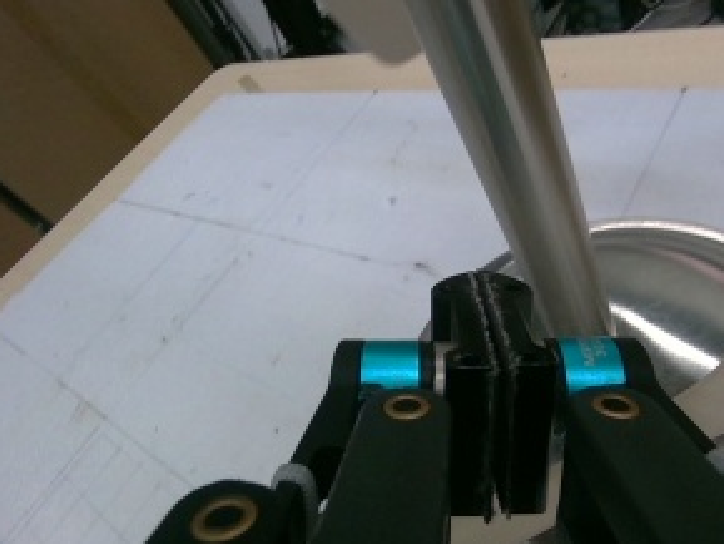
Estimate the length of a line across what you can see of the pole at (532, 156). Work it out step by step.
Physical span ≈ 1.7 cm
Edge pixels: (480, 177), (564, 145)
Span in pixels = √((564 − 480)² + (177 − 145)²) = 90 px
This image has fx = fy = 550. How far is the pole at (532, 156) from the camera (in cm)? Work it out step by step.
Depth = focal length × physical span ÷ span in pixels = 550 × 1.7 ÷ 90 = 10.4 cm
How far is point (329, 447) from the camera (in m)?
0.08
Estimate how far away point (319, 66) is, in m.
0.47
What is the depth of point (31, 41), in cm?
147.1
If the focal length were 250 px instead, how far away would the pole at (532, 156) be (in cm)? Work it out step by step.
Depth = focal length × physical span ÷ span in pixels = 250 × 1.7 ÷ 90 = 4.7 cm
